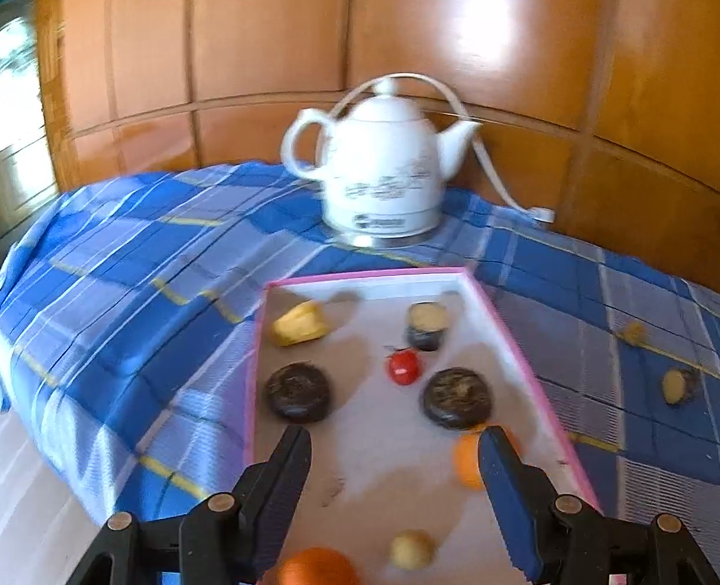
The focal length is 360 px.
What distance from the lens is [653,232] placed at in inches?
17.04

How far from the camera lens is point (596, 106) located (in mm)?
388

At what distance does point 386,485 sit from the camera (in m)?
0.20

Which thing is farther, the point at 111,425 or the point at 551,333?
the point at 551,333

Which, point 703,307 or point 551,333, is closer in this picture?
point 551,333

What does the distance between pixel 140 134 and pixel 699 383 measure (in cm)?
122.0

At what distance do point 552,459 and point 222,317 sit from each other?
0.30 metres

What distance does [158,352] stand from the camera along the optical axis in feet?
0.86

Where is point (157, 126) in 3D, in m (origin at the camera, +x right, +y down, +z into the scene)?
(-0.517, -0.432, 0.747)

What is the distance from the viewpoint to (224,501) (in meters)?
0.07

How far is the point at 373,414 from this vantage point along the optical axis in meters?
0.24

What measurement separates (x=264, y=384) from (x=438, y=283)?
18.8 cm

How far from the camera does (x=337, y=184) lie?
1.340 feet

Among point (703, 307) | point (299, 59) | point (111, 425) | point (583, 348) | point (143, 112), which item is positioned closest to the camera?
point (111, 425)

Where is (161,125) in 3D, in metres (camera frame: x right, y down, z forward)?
(-0.498, -0.429, 0.738)

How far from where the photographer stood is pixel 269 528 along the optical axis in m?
0.07

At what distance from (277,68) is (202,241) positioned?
1.236ft

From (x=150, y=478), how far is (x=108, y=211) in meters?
0.62

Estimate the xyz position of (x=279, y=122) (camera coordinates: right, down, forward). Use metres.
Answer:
(-0.158, -0.328, 0.630)

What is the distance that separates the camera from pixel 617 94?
0.36m

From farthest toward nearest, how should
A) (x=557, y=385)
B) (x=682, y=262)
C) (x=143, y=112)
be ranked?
(x=143, y=112) → (x=682, y=262) → (x=557, y=385)

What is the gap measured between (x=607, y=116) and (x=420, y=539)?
55.6 centimetres

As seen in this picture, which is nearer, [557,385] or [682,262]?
[557,385]
